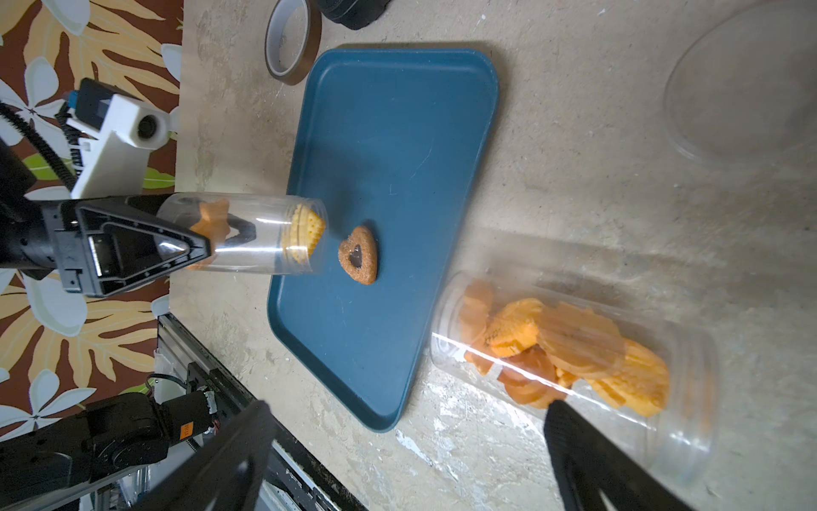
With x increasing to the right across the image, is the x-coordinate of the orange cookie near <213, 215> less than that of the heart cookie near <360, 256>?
Yes.
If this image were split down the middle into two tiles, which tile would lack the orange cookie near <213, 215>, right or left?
Right.
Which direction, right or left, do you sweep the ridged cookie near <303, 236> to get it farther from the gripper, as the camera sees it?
Left.
